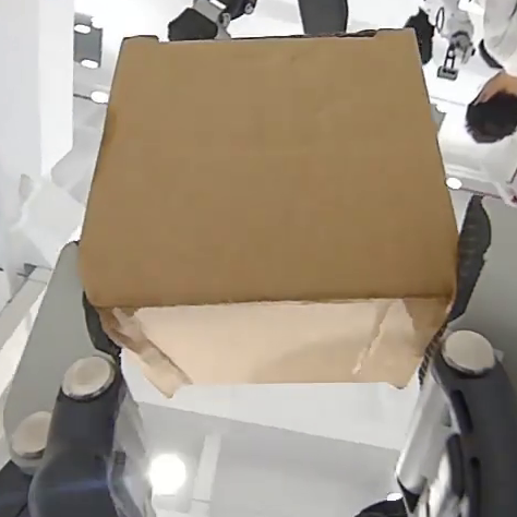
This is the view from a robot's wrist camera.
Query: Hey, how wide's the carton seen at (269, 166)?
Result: about 7.3 centimeters
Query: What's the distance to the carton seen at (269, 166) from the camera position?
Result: about 11.0 centimeters
